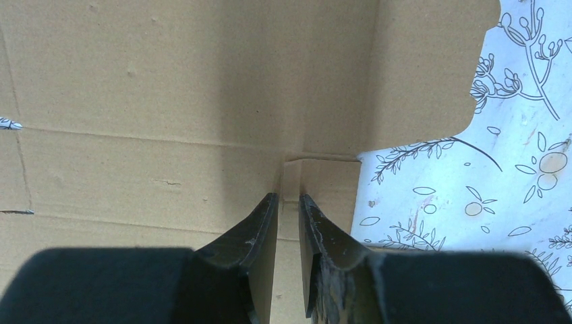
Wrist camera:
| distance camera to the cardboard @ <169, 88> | 5.3 inches |
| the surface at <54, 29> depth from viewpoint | 5.1 inches |
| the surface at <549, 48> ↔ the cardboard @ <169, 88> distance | 6.7 inches |
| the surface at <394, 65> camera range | 5.1 inches |
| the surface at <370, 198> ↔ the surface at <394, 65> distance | 2.6 inches |
